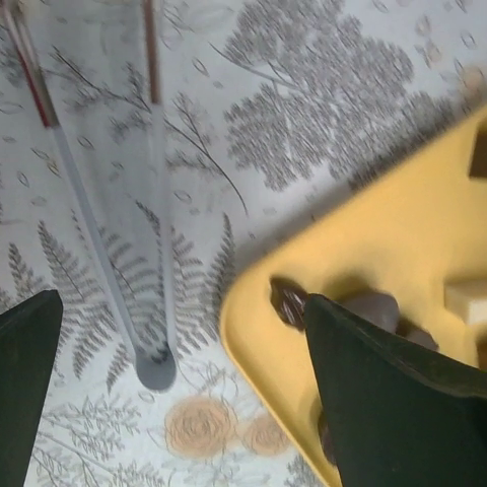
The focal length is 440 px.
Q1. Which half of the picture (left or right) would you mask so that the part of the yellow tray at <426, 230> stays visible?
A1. Left.

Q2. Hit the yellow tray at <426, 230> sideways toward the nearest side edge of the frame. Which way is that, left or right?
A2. Right.

